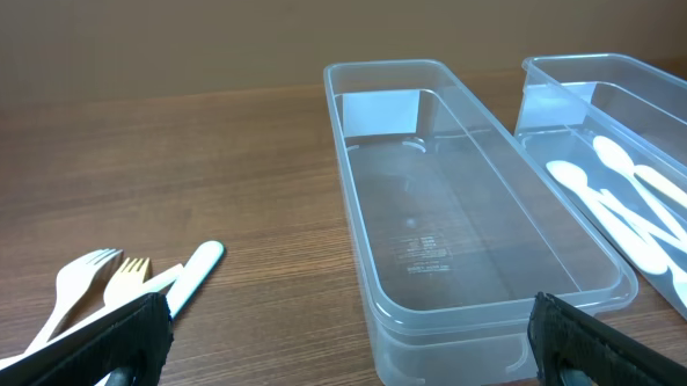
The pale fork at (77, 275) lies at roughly 0.29 m from the camera.
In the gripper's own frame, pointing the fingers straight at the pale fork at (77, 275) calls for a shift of 0.21 m to the left and 0.12 m down.
